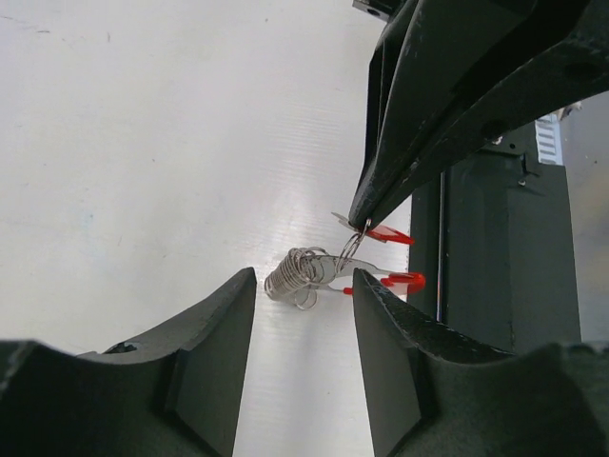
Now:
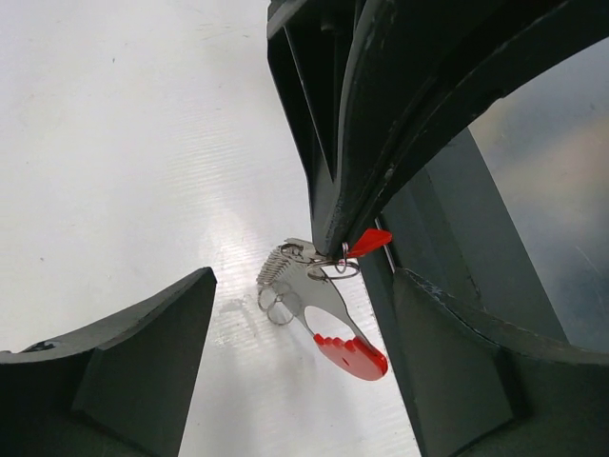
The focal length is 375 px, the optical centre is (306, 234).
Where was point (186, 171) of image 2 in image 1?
[289, 132]
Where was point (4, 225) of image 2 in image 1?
[136, 124]
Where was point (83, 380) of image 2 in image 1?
on the gripper
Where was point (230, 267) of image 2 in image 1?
[296, 225]
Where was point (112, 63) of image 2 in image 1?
[264, 22]
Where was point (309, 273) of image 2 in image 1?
moved
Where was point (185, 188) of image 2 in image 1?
[284, 145]
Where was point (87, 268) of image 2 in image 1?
[183, 180]
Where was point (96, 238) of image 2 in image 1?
[199, 160]
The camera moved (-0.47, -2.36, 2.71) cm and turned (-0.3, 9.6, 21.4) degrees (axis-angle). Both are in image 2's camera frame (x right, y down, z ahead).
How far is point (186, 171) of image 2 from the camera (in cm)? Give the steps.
Match in image 1: (289, 132)
Lens distortion: small
Without the rotation = (289, 132) rotated by (0.3, -9.6, -21.4) degrees = (188, 152)
Parallax in y = 152 - 171 = -19 px
Pixels from centre = 152 - 234 = -82 px
Depth = (focal length * move down - pixels from centre * move ahead) / parallax = (375 * (-2.36) - (-82) * 2.71) / (-19) = (-885 - (-222.22)) / (-19) = -662.78 / (-19) = 34.9 cm
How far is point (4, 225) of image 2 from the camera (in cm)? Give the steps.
Match in image 1: (136, 124)
Lens distortion: small
Without the rotation = (136, 124) rotated by (0.3, -9.6, -21.4) degrees = (21, 200)
Parallax in y = 200 - 225 = -25 px
Pixels from centre = 200 - 234 = -34 px
Depth = (focal length * move down - pixels from centre * move ahead) / parallax = (375 * (-2.36) - (-34) * 2.71) / (-25) = (-885 - (-92.14)) / (-25) = -792.86 / (-25) = 31.7 cm
